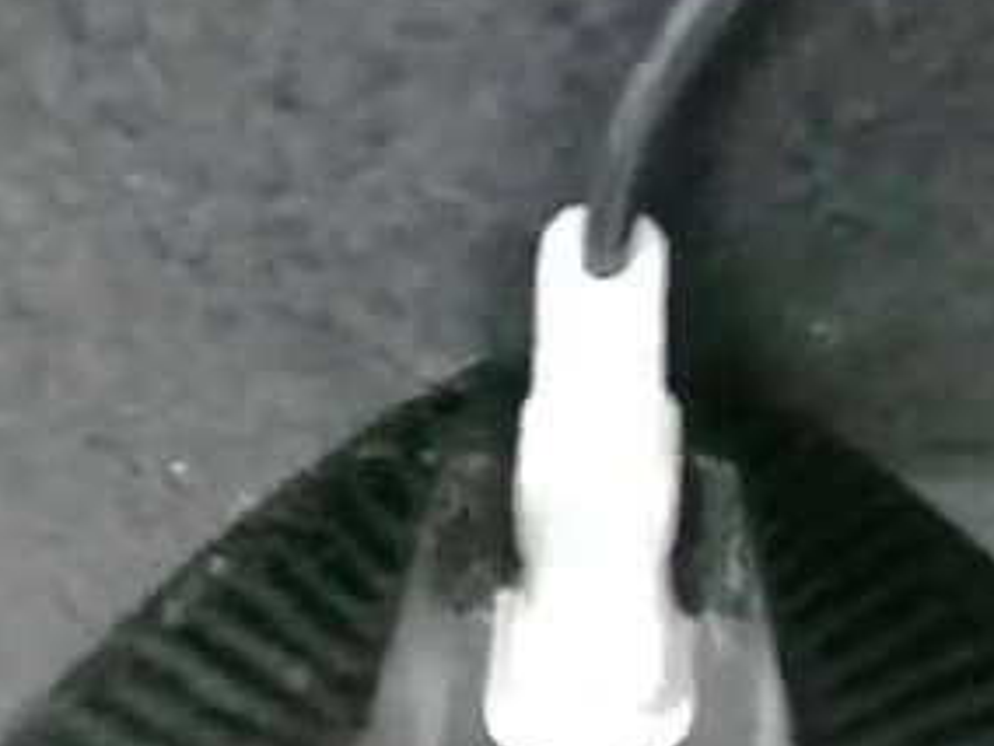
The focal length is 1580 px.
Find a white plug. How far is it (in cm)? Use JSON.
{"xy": [589, 688], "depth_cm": 11.7}
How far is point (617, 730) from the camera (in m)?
0.12
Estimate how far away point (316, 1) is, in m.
0.10
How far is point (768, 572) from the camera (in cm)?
10.5
